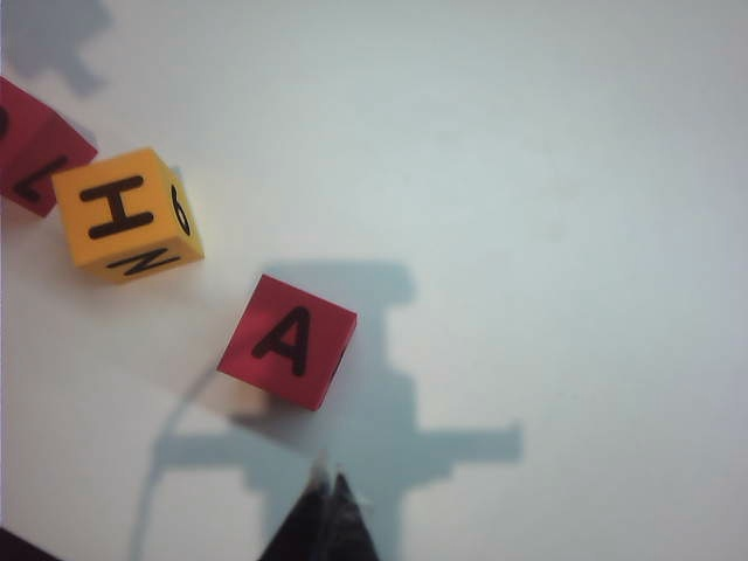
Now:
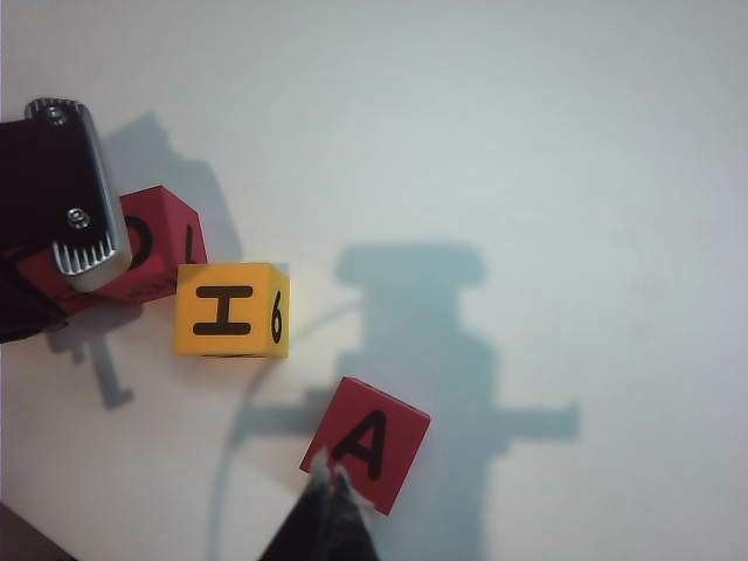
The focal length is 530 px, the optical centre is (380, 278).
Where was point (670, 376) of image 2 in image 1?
[587, 278]
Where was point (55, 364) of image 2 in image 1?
out of view
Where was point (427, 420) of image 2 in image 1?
[354, 318]
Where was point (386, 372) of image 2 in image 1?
[309, 284]
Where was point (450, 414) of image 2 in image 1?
[377, 324]
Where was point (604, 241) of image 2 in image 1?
[523, 151]
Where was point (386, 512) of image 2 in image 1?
[313, 408]
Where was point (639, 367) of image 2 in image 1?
[559, 270]
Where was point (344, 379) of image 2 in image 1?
[263, 276]
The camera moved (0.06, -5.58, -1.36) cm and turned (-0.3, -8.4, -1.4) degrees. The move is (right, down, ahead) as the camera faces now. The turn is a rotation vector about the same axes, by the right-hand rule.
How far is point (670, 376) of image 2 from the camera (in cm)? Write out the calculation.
Match in image 1: (587, 278)
Lens distortion: small
With the camera's turn undone = (587, 278) rotated by (0.3, 8.4, 1.4) degrees = (683, 282)
Disparity in y = 282 - 376 = -94 px
Pixels from centre = 282 - 278 = 4 px
Depth = (focal length * move down - pixels from centre * move ahead) / disparity = (530 * (-5.58) - 4 * (-1.36)) / (-94) = (-2957.4 - (-5.44)) / (-94) = -2951.96 / (-94) = 31.4 cm
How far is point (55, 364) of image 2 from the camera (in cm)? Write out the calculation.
Match in image 1: out of view, so can't triangulate
Estimated depth ~ 33.9 cm
